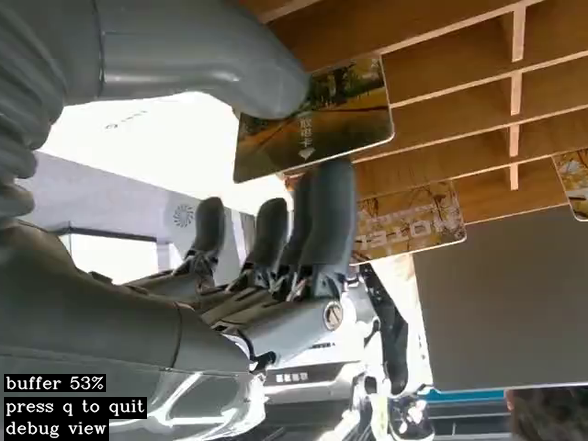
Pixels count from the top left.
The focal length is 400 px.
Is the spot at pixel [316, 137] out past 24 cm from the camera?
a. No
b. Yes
a. No
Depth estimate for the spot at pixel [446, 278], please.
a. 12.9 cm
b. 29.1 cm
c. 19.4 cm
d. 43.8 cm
b. 29.1 cm
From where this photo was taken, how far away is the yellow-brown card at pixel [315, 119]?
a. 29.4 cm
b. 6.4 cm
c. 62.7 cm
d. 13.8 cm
d. 13.8 cm
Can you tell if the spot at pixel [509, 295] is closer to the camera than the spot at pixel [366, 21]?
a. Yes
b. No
b. No
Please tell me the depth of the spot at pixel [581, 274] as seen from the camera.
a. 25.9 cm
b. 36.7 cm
a. 25.9 cm
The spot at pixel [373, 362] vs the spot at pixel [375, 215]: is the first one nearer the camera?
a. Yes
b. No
b. No
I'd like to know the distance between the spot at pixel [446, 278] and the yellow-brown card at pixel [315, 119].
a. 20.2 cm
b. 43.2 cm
a. 20.2 cm
